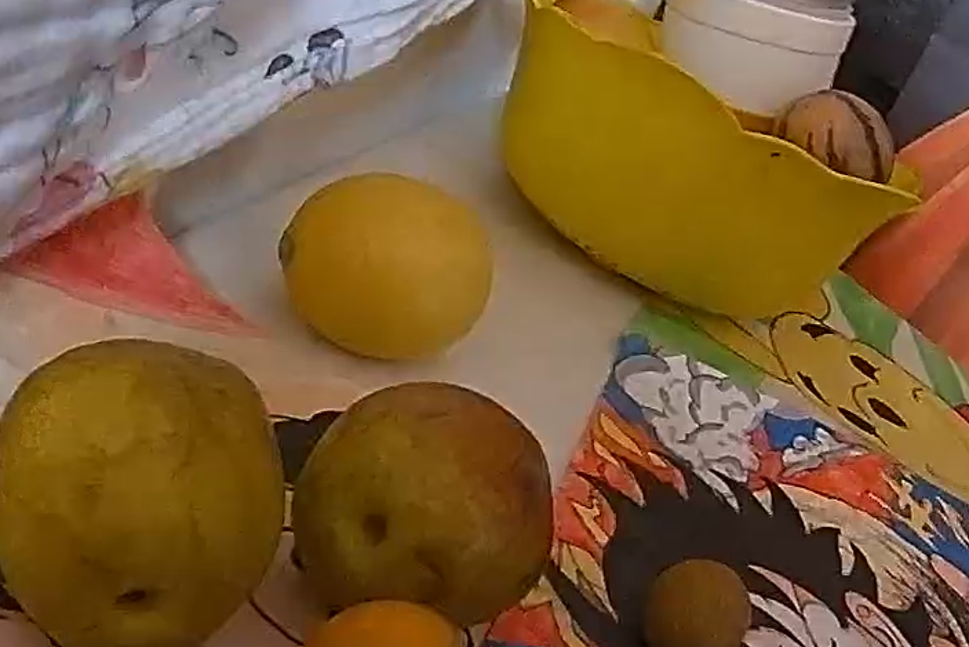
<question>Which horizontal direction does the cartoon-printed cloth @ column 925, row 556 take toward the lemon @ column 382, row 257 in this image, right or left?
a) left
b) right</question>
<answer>a)</answer>
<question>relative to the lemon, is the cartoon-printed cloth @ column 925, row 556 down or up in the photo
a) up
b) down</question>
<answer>b)</answer>
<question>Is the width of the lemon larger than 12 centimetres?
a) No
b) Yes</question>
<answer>a)</answer>
